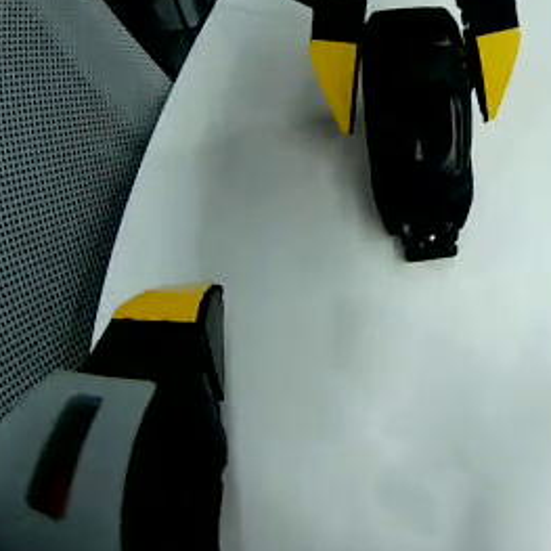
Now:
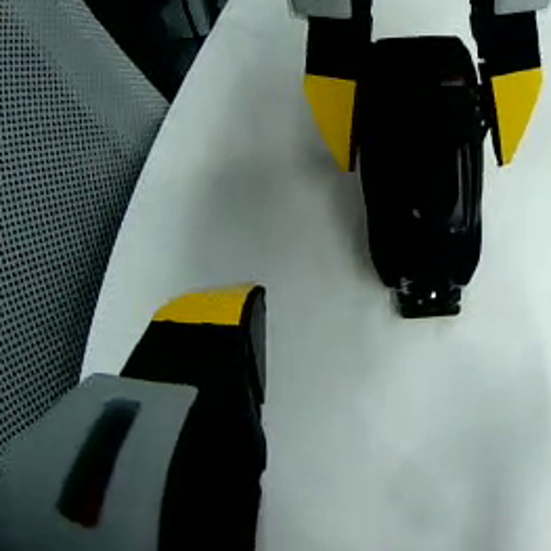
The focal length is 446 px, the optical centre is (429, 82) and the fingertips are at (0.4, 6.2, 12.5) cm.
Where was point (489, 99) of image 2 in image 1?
[474, 57]
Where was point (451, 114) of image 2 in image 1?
[443, 67]
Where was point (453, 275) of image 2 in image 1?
[450, 217]
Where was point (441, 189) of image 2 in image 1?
[437, 134]
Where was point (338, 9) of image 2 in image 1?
out of view
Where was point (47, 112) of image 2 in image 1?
[55, 94]
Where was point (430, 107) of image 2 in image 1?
[425, 61]
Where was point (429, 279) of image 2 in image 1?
[427, 222]
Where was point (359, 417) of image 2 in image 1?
[358, 375]
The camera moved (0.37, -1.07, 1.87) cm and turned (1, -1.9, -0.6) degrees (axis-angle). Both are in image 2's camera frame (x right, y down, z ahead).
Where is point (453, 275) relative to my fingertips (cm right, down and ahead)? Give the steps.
Same point in image 1: (450, 217)
Lens distortion: too large to triangulate
Depth ≈ 15.7 cm
Right of the camera ≈ 0.9 cm
Down from the camera ≈ 7.3 cm
Offset = (right, down, depth) - fingertips = (0.9, 7.3, 15.7) - (0.4, 6.2, 12.5) = (0.5, 1.1, 3.2) cm
Between the fingers? no
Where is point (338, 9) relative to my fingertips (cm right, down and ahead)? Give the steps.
Same point in image 1: out of view, so can't triangulate
Depth ≈ 15.6 cm
Right of the camera = (x - centre x) · depth / focal length = (338 - 429) · 15.6 / 446 = -3.2 cm
Down from the camera = (y - centre y) · depth / focal length = (9 - 82) · 15.6 / 446 = -2.6 cm
Offset = (right, down, depth) - fingertips = (-3.2, -2.6, 15.6) - (0.4, 6.2, 12.5) = (-3.6, -8.8, 3.1) cm
Between the fingers? no
